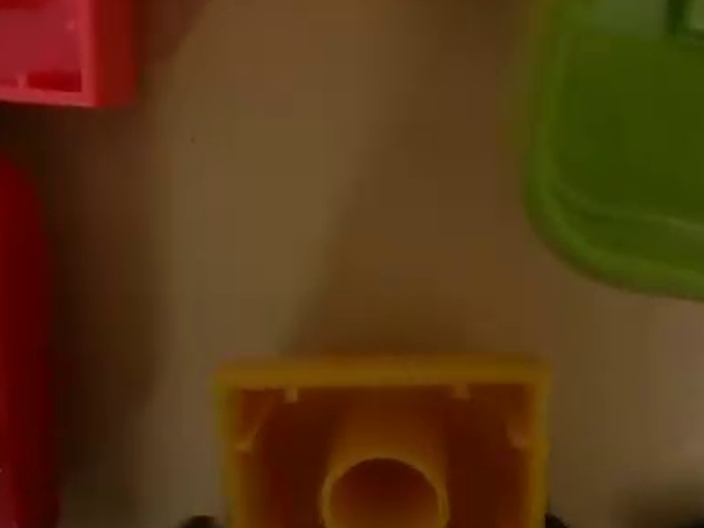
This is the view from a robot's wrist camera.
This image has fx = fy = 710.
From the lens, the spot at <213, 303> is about 9.4 centimetres away.
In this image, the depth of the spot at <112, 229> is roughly 9.2 centimetres.
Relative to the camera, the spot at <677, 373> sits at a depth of 9.0 centimetres.
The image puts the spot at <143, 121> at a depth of 8.8 centimetres.
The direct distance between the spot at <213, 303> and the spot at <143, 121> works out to 2.5 centimetres.
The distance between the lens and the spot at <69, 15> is 7.4 centimetres.
